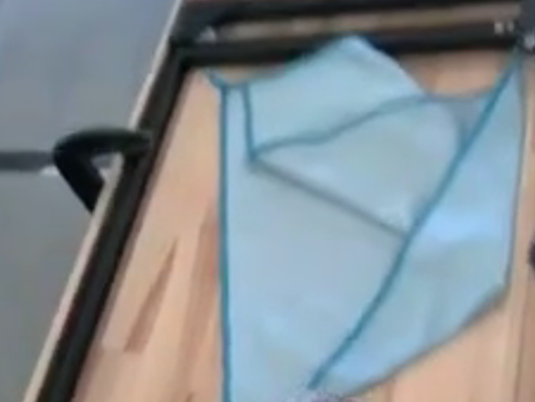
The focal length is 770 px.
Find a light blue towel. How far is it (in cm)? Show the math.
Pixel: (367, 160)
Opposite edges: (224, 232), (511, 224)
Apparent size = √((511 - 224)² + (232 - 224)²) = 287 px
Physical size ≈ 22.0 cm
Distance = focal length × physical size / apparent size = 770 × 22.0 / 287 = 59.0 cm
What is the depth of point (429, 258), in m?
0.560
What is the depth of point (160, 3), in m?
2.195
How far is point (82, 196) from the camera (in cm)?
75.0
